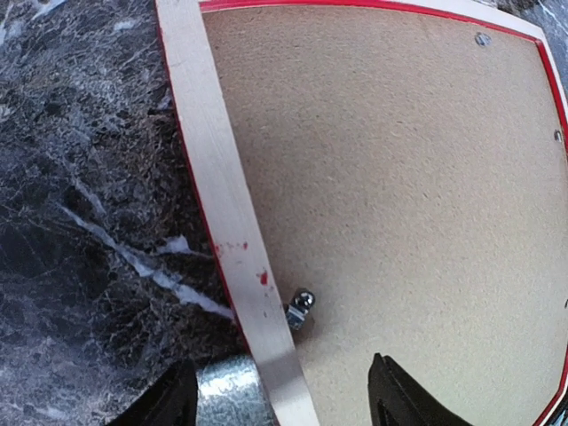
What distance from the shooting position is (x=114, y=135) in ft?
0.325

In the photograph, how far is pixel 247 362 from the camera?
0.115m

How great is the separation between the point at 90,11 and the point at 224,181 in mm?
97

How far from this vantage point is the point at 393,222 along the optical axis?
129 millimetres

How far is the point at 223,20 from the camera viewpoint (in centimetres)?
11.0

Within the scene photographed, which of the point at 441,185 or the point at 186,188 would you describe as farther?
the point at 441,185

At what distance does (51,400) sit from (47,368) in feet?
0.055

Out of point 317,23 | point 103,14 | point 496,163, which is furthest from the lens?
point 496,163

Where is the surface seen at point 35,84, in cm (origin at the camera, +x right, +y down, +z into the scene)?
(-9.6, -5.2, 8.7)

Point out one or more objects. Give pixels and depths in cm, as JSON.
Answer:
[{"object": "small metal clip", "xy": [300, 306], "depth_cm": 11.7}]

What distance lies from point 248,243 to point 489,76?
18.3 cm

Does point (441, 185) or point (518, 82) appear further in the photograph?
point (518, 82)

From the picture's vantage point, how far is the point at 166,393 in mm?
68

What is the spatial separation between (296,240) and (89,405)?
0.114 m

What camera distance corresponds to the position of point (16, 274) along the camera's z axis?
0.086m

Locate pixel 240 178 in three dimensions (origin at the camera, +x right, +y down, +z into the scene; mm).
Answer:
(-12, -12, 105)

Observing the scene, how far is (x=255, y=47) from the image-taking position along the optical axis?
113 mm

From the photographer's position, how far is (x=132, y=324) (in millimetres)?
102
